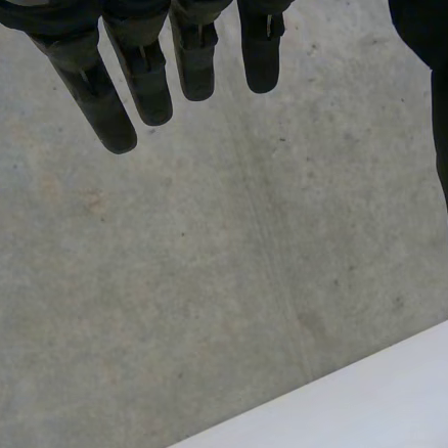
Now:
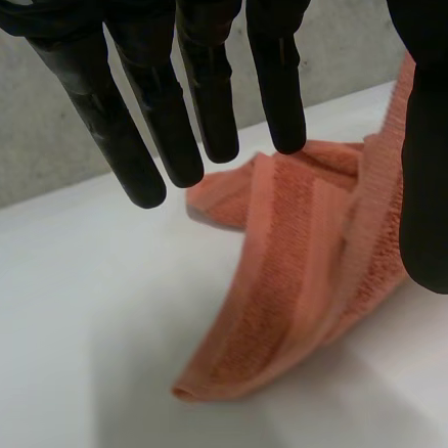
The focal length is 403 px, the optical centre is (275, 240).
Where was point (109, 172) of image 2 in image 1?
[217, 424]
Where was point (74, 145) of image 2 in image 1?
[187, 402]
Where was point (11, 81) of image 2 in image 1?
[142, 351]
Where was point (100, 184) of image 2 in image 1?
[210, 445]
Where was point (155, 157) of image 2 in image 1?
[260, 405]
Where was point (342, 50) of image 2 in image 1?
[431, 283]
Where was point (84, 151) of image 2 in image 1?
[195, 406]
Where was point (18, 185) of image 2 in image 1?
[135, 444]
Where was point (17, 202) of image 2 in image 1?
out of view
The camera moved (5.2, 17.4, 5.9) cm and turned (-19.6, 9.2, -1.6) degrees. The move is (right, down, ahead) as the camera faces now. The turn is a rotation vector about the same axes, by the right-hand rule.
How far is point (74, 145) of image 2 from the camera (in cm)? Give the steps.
In image 1: (187, 402)
Lens distortion: small
With the camera's turn undone = (187, 402) rotated by (19.6, -9.2, 1.6) degrees = (122, 257)
Shift in y = 257 - 145 = 112 px
Pixels from centre = 257 - 240 = 17 px
Depth = (focal length × move down - pixels from centre × move ahead) / shift = (403 × 17.4 - 17 × 5.9) / 112 = (7012.2 - 100.3) / 112 = 6911.9 / 112 = 61.7 cm
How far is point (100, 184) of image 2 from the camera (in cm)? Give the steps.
In image 1: (210, 445)
Lens distortion: small
With the camera's turn undone = (210, 445) rotated by (19.6, -9.2, 1.6) degrees = (148, 294)
Shift in y = 294 - 184 = 110 px
Pixels from centre = 294 - 240 = 54 px
Depth = (focal length × move down - pixels from centre × move ahead) / shift = (403 × 17.4 - 54 × 5.9) / 110 = (7012.2 - 318.6) / 110 = 6693.6 / 110 = 60.9 cm
